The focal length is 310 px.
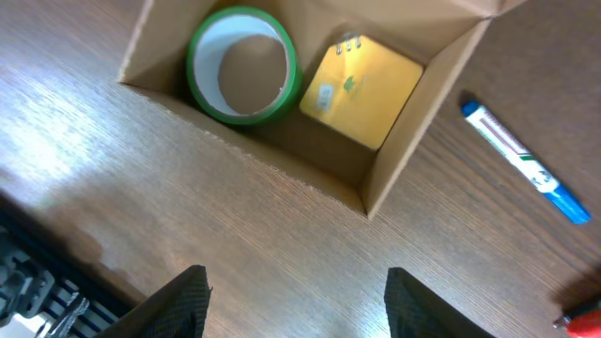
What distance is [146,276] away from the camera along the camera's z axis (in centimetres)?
33.6

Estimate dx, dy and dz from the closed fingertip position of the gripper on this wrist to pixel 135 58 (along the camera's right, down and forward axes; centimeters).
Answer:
(-10.9, -10.9, 10.9)

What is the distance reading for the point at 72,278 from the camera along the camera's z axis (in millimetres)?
335

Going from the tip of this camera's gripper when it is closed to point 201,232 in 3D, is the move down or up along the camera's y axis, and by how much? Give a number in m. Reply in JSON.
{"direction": "down", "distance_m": 0.033}

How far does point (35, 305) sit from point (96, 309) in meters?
0.064

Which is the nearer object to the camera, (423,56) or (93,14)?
(423,56)

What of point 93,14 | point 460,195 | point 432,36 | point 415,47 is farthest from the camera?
point 93,14

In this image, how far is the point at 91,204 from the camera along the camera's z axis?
1.096ft

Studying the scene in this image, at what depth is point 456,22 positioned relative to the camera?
0.594ft

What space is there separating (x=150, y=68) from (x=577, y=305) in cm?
41.7

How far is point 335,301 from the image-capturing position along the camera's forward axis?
1.012 ft

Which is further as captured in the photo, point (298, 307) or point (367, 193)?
point (298, 307)

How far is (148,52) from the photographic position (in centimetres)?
21.2

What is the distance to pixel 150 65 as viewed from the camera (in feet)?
0.726

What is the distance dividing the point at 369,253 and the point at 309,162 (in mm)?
106

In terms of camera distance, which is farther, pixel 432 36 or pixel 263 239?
pixel 263 239

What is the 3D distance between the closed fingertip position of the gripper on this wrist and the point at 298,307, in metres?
0.246

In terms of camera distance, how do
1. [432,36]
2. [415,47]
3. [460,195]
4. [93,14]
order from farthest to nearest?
1. [93,14]
2. [460,195]
3. [415,47]
4. [432,36]

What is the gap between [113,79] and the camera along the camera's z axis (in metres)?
0.311

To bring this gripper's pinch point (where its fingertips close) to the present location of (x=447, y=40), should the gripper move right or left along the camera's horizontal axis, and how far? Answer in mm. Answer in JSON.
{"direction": "right", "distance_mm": 105}

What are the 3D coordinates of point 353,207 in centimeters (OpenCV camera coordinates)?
(3.6, 2.5, 19.5)

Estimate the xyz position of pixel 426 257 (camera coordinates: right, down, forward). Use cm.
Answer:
(12.3, 8.5, 29.0)

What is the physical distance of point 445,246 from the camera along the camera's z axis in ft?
0.937

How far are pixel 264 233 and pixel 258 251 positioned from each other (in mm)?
20

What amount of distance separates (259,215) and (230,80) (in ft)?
0.446

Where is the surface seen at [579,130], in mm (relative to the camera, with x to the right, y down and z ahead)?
(240, -32, 257)

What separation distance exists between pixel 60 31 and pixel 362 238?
374 millimetres
